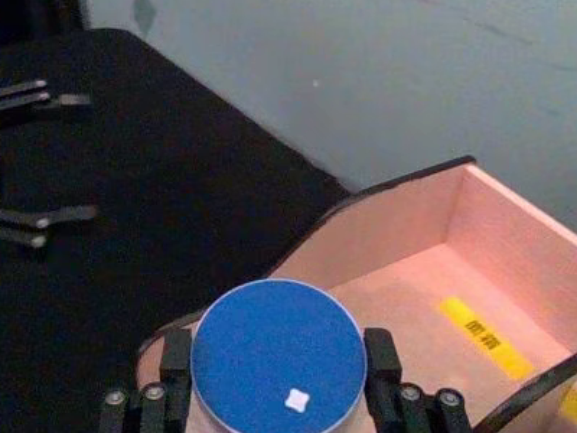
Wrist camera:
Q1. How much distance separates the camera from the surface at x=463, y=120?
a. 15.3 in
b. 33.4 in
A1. a. 15.3 in

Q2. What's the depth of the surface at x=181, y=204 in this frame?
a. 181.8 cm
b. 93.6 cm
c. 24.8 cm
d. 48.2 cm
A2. d. 48.2 cm

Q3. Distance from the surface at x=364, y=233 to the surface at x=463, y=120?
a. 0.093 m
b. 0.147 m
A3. b. 0.147 m

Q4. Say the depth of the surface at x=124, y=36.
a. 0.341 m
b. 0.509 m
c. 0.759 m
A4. c. 0.759 m

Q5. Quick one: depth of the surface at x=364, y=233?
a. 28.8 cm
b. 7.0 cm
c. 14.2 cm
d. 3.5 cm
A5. a. 28.8 cm

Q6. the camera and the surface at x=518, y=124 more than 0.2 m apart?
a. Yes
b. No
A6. a. Yes

